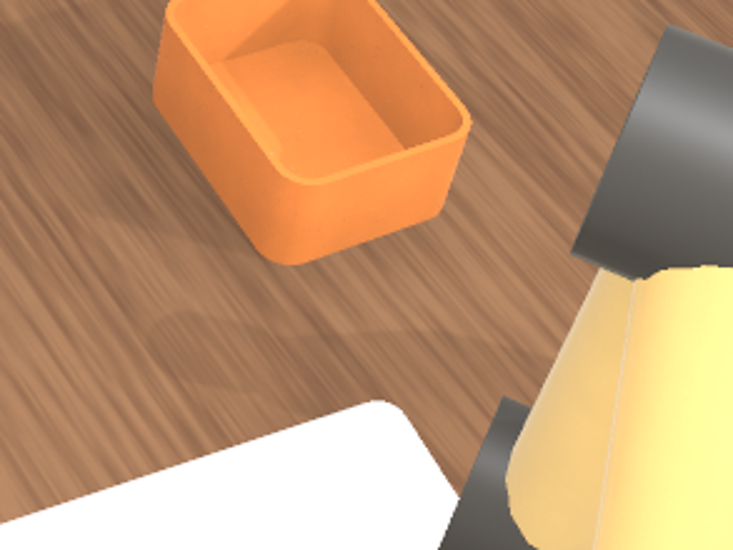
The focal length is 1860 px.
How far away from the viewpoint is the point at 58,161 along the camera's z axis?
0.827 meters

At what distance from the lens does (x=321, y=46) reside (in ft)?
2.973

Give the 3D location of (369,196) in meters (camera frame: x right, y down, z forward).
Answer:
(0.001, -0.034, 0.806)

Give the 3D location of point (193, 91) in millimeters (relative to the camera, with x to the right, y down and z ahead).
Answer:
(-77, -82, 822)

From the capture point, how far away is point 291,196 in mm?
783

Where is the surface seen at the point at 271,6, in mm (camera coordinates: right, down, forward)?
(-45, -127, 874)

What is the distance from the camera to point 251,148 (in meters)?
0.792

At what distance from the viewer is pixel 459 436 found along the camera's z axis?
0.776m

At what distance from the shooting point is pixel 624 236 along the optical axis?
1.291 ft

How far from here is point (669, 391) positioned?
394 mm

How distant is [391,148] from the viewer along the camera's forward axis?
870 mm

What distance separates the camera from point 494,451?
567 millimetres
